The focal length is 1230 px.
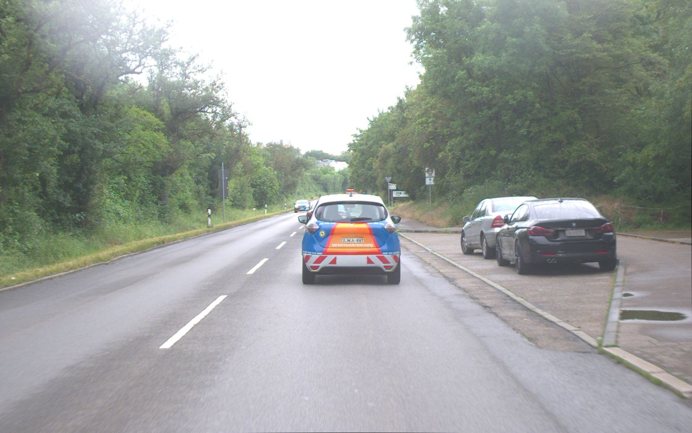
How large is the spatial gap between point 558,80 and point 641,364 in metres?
43.0

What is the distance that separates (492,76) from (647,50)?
21.9ft

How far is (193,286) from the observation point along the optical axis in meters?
21.8

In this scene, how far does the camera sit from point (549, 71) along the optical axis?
5099cm

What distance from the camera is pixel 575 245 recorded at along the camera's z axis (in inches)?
884

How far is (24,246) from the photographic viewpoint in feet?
107

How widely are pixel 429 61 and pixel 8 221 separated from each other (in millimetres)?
27368

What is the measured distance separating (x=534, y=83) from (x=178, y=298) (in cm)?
3443

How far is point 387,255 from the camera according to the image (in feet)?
66.1

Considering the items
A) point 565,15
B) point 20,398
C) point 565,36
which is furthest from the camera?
point 565,36

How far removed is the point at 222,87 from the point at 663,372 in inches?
2209

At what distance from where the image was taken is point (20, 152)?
110 ft

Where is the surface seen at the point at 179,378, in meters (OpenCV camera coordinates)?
(-1.38, 1.39, 10.37)

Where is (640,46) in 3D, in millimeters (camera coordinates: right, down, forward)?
(12654, -6995, 52661)

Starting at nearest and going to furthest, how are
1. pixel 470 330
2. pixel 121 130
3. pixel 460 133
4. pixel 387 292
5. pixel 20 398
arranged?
1. pixel 20 398
2. pixel 470 330
3. pixel 387 292
4. pixel 121 130
5. pixel 460 133

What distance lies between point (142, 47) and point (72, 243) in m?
10.3

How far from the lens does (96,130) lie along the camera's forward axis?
135 feet

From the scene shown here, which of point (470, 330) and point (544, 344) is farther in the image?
point (470, 330)

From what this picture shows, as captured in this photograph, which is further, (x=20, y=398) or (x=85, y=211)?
(x=85, y=211)

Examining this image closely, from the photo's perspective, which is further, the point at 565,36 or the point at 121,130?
the point at 565,36

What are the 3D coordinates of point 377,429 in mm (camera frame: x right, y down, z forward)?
(220, 1413, 8074)

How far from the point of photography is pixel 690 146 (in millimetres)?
48132

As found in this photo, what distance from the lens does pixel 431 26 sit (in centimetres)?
5630
